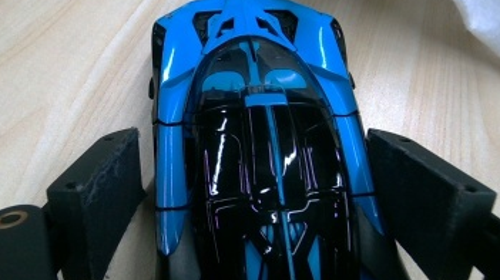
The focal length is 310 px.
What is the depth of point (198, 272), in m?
0.066
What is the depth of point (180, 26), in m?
0.095
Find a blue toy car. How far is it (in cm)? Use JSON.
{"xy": [264, 189], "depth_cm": 6.7}
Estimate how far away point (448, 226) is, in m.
0.061
